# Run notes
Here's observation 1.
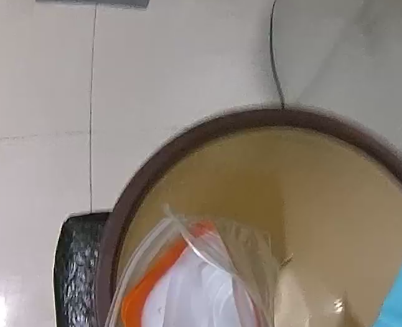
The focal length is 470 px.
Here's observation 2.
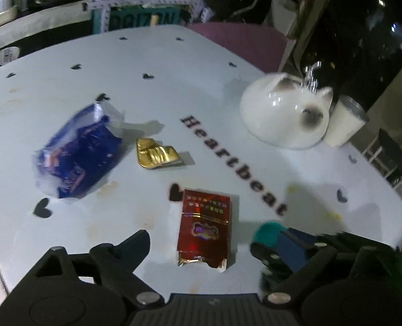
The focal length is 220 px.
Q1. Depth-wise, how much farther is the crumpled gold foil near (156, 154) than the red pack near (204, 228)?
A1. 5.5 cm

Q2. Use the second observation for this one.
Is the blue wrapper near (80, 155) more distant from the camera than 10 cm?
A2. yes

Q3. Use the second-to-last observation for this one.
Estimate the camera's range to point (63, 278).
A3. 50.9 cm

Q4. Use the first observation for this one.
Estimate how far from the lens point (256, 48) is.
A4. 94.3 cm

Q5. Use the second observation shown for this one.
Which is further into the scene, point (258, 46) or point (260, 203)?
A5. point (258, 46)

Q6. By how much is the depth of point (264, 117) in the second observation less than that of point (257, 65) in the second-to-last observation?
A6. 58.3 cm

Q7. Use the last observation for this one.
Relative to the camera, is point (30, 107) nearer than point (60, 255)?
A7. no

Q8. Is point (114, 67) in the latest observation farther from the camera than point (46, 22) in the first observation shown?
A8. no

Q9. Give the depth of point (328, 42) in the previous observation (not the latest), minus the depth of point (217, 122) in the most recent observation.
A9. 28.3 cm

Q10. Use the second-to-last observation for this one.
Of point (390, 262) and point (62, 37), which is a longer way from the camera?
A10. point (62, 37)

